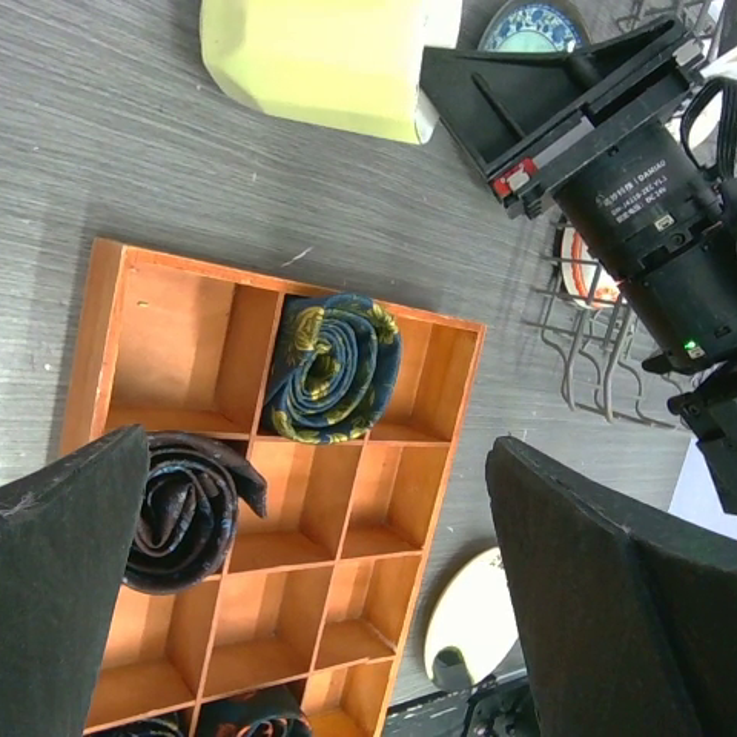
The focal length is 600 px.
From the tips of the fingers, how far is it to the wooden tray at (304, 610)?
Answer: Distance is 30.7 cm.
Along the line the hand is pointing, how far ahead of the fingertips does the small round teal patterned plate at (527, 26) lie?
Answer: That'd be 39.1 cm.
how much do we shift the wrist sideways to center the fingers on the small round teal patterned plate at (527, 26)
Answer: Looks like 14.9 cm to the right.
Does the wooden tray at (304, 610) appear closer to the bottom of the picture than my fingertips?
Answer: Yes.
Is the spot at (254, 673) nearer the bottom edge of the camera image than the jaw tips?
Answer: Yes.
